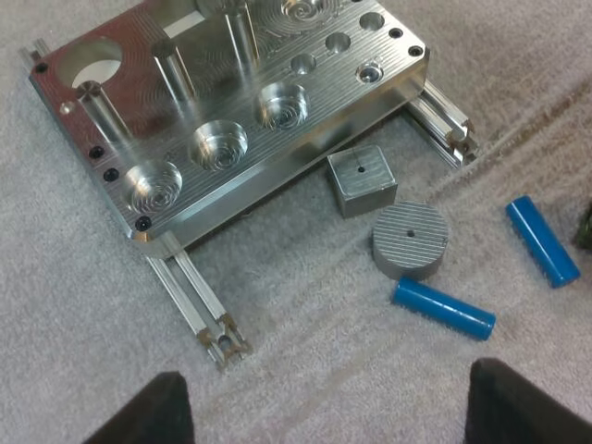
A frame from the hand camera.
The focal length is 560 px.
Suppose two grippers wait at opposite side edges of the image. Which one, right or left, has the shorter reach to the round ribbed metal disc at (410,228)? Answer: right
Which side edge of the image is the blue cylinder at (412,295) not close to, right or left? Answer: left
